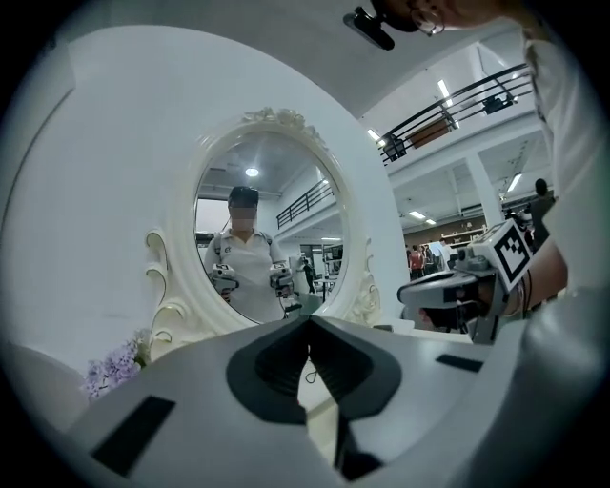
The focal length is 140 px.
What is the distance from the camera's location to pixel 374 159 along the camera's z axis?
0.785m

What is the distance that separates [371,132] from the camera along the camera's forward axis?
10.920 feet

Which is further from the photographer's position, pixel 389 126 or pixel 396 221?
pixel 389 126

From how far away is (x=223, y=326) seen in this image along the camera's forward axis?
0.694ft

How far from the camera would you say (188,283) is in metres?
0.197

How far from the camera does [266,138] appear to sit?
376 mm

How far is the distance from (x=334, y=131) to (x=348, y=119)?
35.5cm

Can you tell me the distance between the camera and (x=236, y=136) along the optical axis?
0.978 feet

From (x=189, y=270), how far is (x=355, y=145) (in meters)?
0.871

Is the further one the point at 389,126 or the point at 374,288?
the point at 389,126

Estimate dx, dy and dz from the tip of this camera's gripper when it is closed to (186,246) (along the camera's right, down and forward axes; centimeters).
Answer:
(-21.9, -5.1, 10.2)

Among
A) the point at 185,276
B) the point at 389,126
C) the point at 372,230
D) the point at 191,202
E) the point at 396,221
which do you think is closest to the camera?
the point at 185,276

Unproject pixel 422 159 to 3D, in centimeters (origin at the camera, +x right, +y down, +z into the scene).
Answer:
(194.1, -141.8, 178.1)

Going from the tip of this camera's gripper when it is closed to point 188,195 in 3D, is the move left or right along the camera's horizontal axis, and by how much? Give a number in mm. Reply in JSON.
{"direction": "left", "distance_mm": 231}

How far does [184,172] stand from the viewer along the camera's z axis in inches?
8.36

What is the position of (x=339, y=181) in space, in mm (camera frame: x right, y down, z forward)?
(120, -222, 471)

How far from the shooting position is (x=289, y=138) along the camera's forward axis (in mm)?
411

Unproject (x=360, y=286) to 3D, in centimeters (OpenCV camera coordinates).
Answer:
(17.5, 13.2, 43.0)

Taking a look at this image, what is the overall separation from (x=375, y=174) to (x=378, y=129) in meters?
4.230

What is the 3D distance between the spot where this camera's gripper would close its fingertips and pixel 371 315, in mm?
435

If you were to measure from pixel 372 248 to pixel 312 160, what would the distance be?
1.288 ft

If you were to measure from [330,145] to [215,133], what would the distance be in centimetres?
40.8

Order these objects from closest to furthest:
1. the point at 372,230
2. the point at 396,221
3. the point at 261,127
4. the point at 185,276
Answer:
the point at 185,276 < the point at 261,127 < the point at 372,230 < the point at 396,221

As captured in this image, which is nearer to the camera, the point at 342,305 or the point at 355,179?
the point at 342,305

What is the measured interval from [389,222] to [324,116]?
619 millimetres

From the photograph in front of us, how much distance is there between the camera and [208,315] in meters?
0.203

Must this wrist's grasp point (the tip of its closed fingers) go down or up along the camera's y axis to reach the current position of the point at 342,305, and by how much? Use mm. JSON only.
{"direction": "down", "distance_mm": 115}
